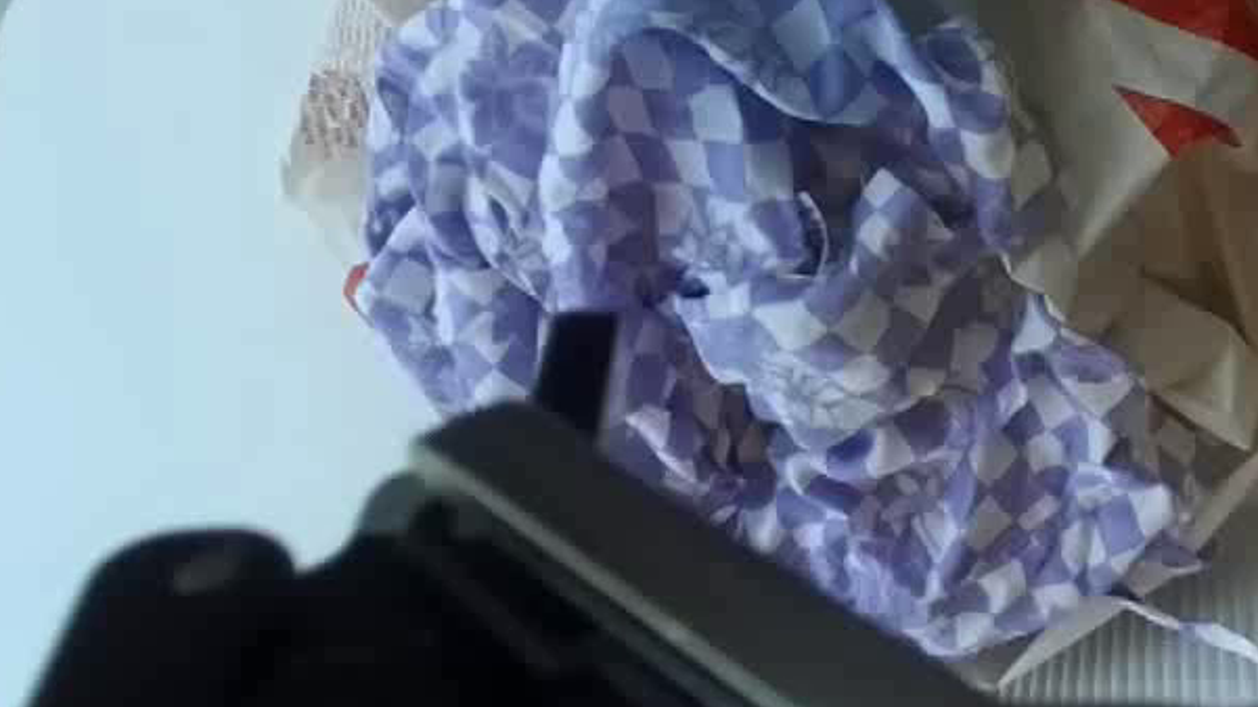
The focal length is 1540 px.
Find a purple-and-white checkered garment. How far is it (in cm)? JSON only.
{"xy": [683, 151], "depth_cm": 38.5}
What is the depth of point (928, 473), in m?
0.44
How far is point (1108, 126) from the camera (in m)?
0.39
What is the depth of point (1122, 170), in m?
0.40
